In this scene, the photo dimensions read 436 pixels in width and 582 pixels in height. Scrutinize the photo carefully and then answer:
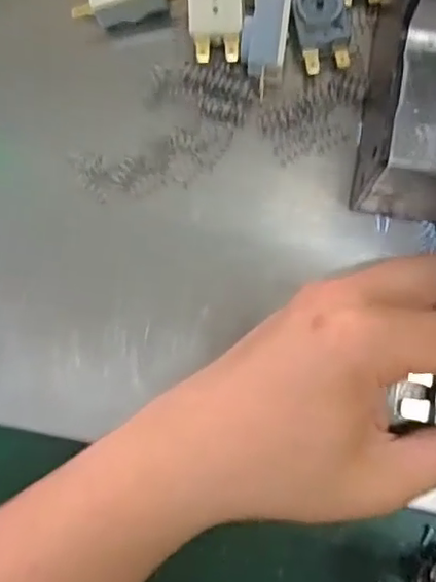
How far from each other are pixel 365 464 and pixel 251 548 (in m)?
0.107

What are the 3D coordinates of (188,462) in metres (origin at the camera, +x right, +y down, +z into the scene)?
(-0.010, 0.061, 0.232)

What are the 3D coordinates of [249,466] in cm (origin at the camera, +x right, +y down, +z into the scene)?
(1.1, 6.1, 22.6)

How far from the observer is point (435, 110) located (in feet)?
0.710

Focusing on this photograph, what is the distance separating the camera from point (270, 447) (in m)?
0.224

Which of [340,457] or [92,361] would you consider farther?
[92,361]

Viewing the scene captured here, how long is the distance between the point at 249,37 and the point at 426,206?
0.117m

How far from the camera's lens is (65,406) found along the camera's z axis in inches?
11.57

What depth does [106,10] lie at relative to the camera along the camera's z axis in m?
0.300

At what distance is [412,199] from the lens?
0.287 m

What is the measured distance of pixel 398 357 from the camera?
21.1 cm

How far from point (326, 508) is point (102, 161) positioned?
0.587ft

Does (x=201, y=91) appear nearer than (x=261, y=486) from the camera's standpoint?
No

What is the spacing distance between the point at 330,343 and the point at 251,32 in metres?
0.160

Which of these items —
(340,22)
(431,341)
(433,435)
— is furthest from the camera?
(340,22)

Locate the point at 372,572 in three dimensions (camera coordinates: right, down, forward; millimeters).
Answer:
(71, 128, 300)

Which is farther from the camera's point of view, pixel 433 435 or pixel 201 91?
pixel 201 91

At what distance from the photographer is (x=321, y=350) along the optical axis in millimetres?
213

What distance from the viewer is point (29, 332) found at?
0.997 ft

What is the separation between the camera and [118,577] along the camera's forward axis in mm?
243

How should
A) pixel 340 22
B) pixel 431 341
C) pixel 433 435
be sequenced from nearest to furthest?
pixel 431 341 < pixel 433 435 < pixel 340 22

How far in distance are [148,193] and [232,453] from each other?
0.436ft

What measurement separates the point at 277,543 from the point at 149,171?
7.33 inches
